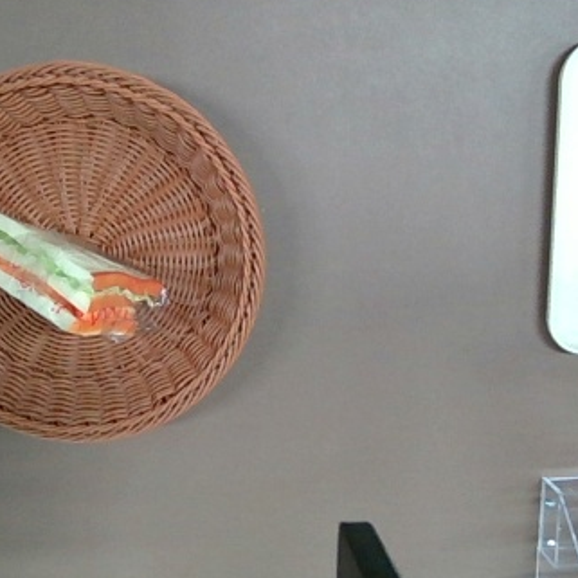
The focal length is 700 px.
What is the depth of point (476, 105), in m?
0.578
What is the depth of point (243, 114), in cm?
57.3
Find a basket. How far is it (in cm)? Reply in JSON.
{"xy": [80, 150], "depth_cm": 56.8}
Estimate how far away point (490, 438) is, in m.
0.633
